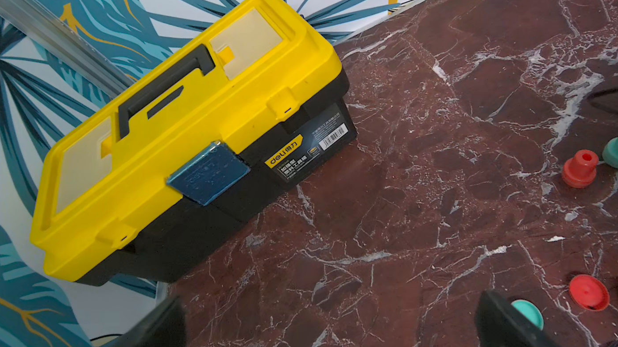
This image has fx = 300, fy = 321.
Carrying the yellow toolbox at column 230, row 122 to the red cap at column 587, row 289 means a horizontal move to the right in the frame.
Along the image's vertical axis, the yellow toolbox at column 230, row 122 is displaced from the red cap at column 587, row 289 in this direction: up.
